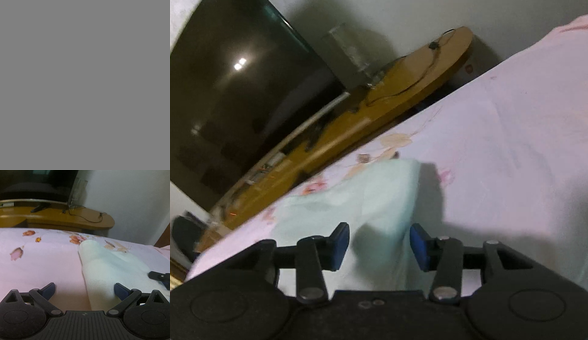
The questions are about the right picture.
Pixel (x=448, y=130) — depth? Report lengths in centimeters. 24.1
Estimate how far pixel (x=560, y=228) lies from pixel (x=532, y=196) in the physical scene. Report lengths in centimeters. 3.3
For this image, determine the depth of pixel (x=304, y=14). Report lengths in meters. 0.745
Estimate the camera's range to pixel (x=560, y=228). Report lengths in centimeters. 10.5
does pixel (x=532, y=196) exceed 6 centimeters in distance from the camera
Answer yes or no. Yes.
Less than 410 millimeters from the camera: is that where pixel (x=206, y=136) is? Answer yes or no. No.
